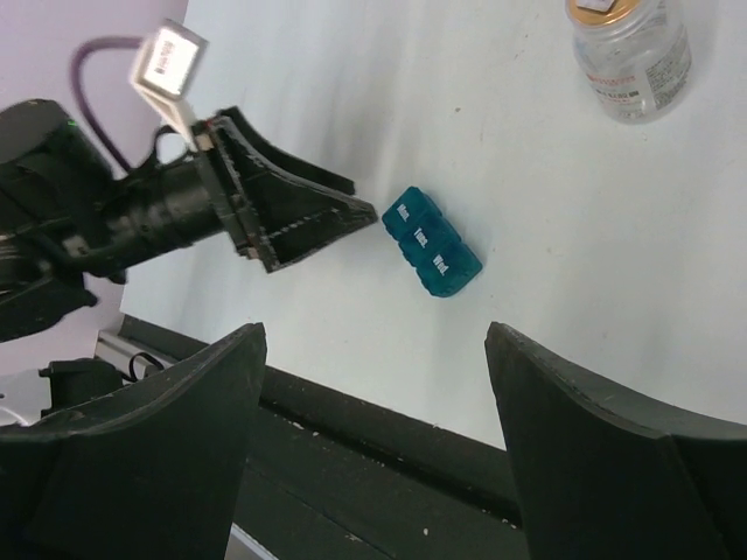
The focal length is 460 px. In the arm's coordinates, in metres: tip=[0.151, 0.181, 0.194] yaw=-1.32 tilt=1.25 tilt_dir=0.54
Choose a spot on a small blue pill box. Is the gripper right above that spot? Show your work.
Small blue pill box: at (432, 245)
Spot straight below the gripper: (565, 366)
Gap right in the image ~ -0.075 m
Gap up in the image ~ 0.087 m
Image right, in the arm's axes = (cos(yaw), sin(yaw)) = (cos(-1.32), sin(-1.32)) = (0.248, -0.969)
Image up, in the arm's axes = (-sin(yaw), cos(yaw)) = (0.969, 0.248)
Move = gap right * image right + gap up * image up = -0.075 * (0.248, -0.969) + 0.087 * (0.969, 0.248) = (0.066, 0.094) m
Goal = tip + move = (0.151, 0.181) + (0.066, 0.094) = (0.217, 0.275) m
Distance to move = sqrt(0.066**2 + 0.094**2) = 0.115 m
Lined up (within 0.02 m)? 0.115 >= 0.02, so no
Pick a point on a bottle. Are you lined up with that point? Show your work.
Bottle: at (632, 46)
Spot straight below the gripper: (565, 366)
Gap right in the image ~ 0.072 m
Gap up in the image ~ 0.148 m
Image right, in the arm's axes = (cos(yaw), sin(yaw)) = (cos(-1.32), sin(-1.32)) = (0.248, -0.969)
Image up, in the arm's axes = (-sin(yaw), cos(yaw)) = (0.969, 0.248)
Move = gap right * image right + gap up * image up = 0.072 * (0.248, -0.969) + 0.148 * (0.969, 0.248) = (0.161, -0.033) m
Goal = tip + move = (0.151, 0.181) + (0.161, -0.033) = (0.312, 0.148) m
Distance to move = sqrt(0.161**2 + (-0.033)**2) = 0.164 m
Lined up (within 0.02 m)? 0.164 >= 0.02, so no
